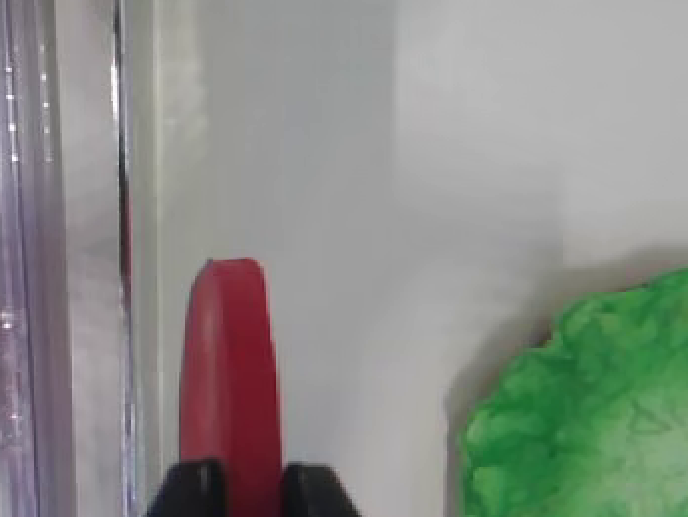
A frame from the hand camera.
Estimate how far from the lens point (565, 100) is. Its depth is about 258 mm.
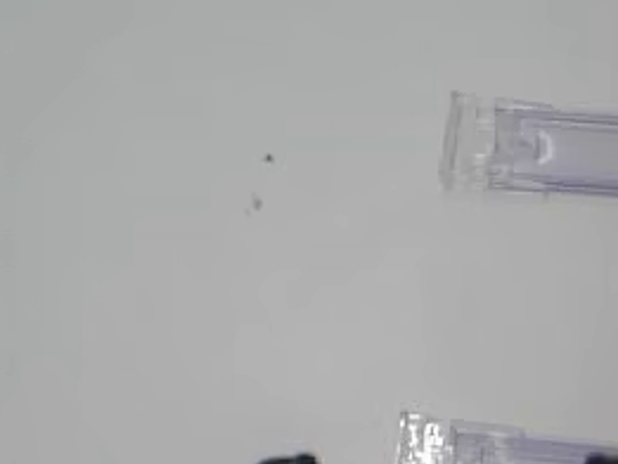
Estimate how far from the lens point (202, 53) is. Its depth is about 445 mm.
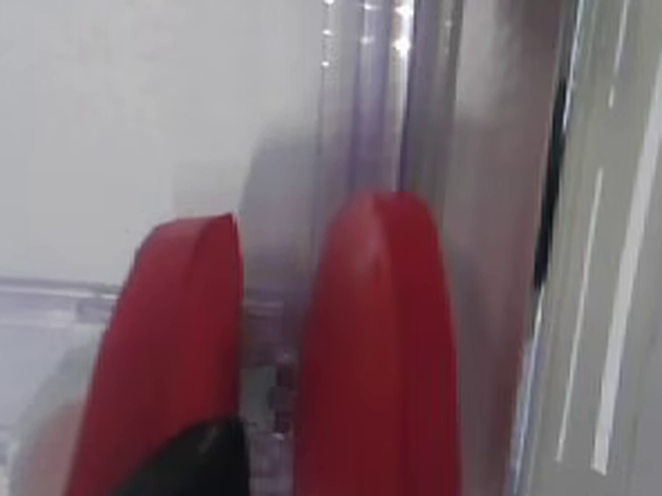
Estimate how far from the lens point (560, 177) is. Its depth is about 184 mm.
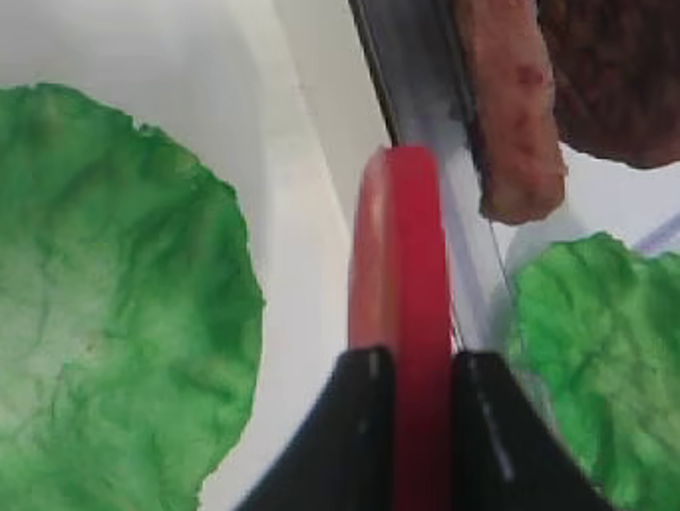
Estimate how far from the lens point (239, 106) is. Its depth is about 250 mm.
